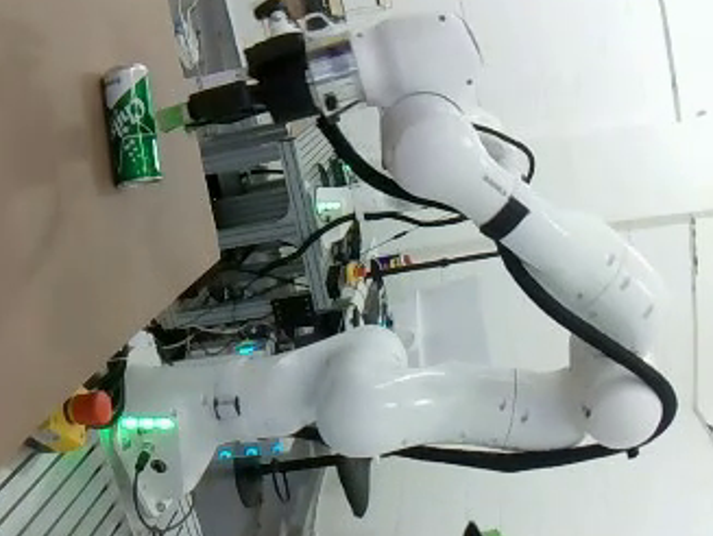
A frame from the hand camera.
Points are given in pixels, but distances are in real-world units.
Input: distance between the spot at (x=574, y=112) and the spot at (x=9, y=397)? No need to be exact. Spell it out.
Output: three hundred eighty-seven centimetres
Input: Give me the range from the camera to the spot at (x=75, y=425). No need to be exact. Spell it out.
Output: eighty-two centimetres
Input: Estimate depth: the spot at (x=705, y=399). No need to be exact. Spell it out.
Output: four hundred twenty-six centimetres
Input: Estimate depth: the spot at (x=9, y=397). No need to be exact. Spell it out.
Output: fifty-nine centimetres
